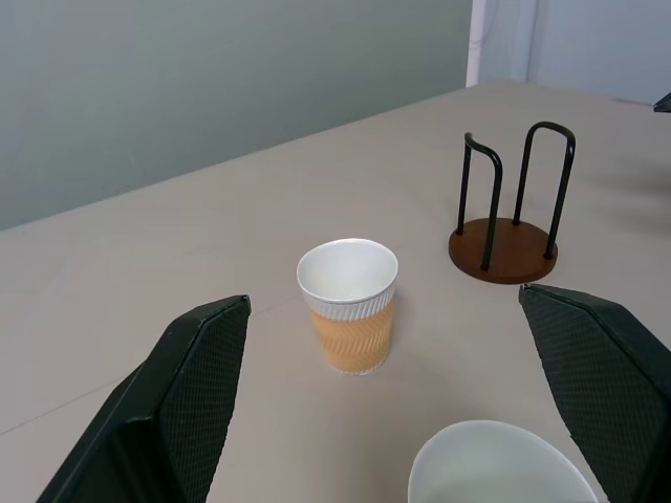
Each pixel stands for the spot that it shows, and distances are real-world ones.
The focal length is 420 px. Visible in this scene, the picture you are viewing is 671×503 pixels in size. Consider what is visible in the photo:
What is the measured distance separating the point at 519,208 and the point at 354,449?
0.958ft

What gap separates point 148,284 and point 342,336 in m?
0.25

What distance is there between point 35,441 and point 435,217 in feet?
1.35

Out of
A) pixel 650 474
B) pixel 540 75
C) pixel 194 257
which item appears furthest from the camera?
pixel 540 75

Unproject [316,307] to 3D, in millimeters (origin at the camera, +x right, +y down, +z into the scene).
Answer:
(-13, 35, 267)

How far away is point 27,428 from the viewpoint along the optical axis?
301mm

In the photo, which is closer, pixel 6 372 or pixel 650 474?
pixel 650 474

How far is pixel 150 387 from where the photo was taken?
6.3 cm

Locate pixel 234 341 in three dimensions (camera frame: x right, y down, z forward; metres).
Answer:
(-0.023, 0.020, 0.092)

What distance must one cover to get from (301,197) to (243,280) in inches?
6.49

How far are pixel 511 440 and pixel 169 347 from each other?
6.23 inches

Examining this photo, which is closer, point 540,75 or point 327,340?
point 327,340

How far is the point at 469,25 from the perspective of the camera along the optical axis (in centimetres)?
94.1

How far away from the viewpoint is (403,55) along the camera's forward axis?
89.4 cm

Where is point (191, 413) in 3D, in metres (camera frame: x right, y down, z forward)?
(-0.024, 0.027, 0.069)

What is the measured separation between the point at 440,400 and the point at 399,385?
0.100 feet

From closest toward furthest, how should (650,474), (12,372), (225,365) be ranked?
(650,474), (225,365), (12,372)

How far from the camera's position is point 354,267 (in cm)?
30.0

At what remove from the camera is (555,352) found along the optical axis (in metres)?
0.09

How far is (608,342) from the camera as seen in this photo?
0.230ft

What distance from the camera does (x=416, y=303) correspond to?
0.36m

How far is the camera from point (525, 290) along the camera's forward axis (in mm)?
102
